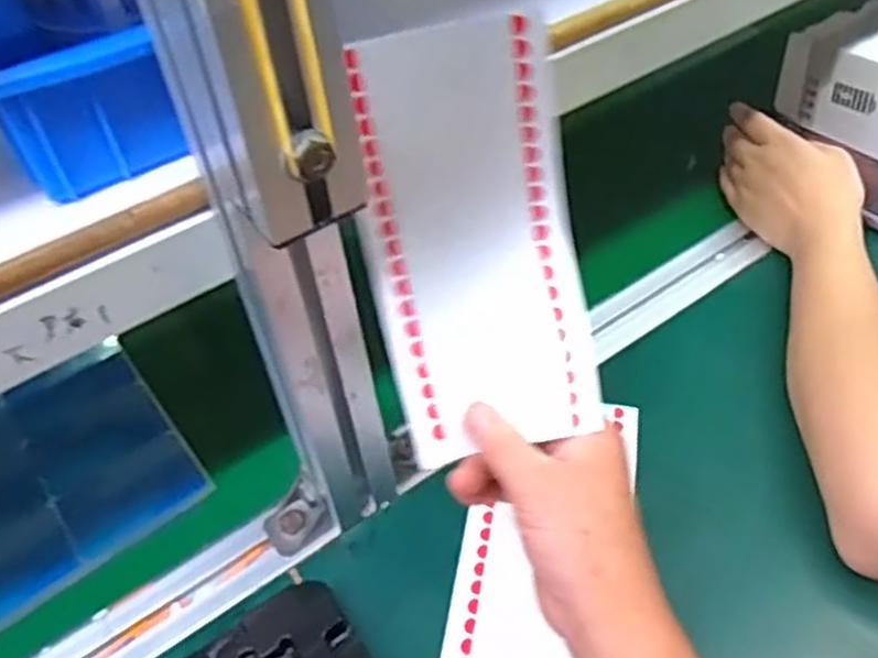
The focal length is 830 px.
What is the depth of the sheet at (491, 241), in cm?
38.2
